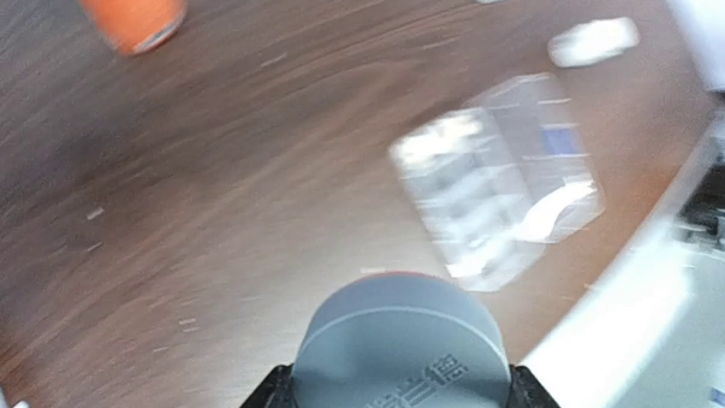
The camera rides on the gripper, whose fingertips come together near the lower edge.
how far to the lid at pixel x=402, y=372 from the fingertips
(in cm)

1.7 cm.

